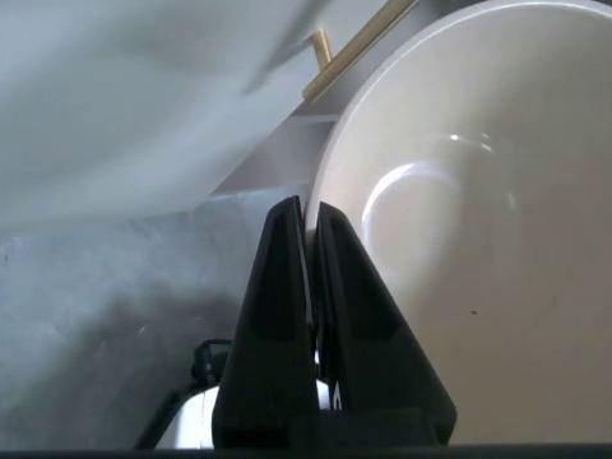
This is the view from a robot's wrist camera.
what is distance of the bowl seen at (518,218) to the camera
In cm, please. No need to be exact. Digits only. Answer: 17
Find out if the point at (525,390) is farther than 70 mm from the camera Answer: Yes.
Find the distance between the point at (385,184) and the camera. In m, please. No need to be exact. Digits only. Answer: 0.16
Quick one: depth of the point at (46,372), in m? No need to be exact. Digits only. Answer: 0.61
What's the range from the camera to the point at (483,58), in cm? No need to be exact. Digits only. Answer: 14
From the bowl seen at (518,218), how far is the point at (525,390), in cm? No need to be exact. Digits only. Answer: 6
